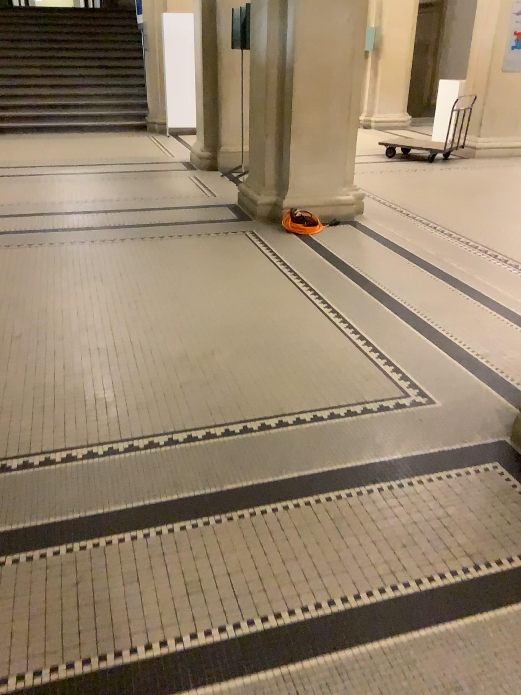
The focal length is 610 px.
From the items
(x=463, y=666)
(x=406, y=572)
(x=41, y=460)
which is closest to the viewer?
(x=463, y=666)

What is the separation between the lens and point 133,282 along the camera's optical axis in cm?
418

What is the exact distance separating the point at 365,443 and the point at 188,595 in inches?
40.4

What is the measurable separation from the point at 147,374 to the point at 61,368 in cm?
44

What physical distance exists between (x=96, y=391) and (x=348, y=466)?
4.05 feet

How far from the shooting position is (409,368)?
3103 millimetres

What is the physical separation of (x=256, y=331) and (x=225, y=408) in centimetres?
85

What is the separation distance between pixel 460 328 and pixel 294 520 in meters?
1.93

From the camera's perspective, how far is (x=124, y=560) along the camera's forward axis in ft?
6.27

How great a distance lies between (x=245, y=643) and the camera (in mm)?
1654

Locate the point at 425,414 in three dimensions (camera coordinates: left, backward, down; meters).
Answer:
(-0.73, -2.72, 0.30)

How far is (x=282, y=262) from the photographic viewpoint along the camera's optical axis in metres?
4.64

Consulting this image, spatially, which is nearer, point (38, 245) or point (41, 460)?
point (41, 460)

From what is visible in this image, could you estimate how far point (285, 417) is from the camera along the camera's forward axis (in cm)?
269

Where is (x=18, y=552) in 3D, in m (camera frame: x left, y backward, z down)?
(0.76, -1.91, 0.64)

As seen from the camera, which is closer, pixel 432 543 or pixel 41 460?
pixel 432 543

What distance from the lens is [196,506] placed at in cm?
214

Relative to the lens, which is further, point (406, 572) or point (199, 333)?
point (199, 333)

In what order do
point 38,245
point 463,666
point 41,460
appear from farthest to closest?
point 38,245
point 41,460
point 463,666

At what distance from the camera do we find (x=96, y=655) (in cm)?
161

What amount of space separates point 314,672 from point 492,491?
100 centimetres

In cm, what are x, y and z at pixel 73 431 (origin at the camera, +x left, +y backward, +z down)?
(78, -255, 35)

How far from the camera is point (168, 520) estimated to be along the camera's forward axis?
207cm
